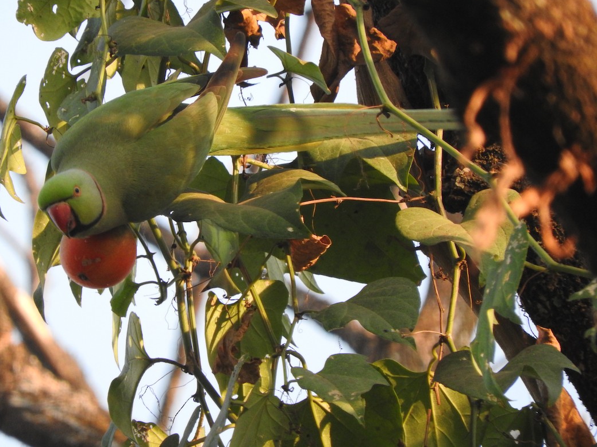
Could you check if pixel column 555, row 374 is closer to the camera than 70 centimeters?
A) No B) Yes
B) Yes
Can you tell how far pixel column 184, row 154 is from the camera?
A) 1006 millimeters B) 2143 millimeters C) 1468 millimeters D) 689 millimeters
D) 689 millimeters
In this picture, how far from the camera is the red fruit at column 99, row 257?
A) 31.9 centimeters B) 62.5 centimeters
B) 62.5 centimeters
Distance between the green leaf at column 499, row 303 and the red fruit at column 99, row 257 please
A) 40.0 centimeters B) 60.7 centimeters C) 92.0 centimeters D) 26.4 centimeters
D) 26.4 centimeters
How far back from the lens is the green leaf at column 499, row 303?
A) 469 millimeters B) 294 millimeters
A) 469 millimeters
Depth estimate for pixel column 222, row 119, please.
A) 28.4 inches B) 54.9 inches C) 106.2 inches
A) 28.4 inches
